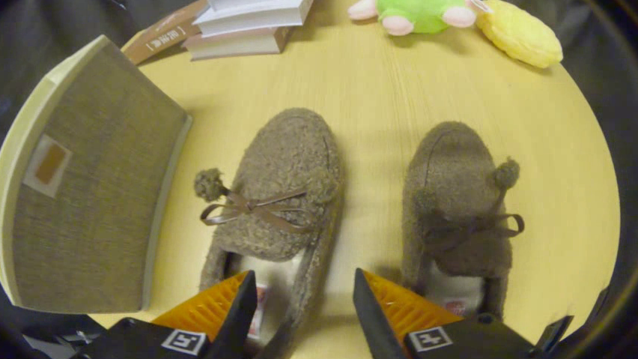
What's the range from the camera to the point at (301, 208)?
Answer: 0.149 m.
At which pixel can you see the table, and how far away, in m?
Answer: (393, 127), 0.236 m
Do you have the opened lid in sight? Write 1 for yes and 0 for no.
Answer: 0
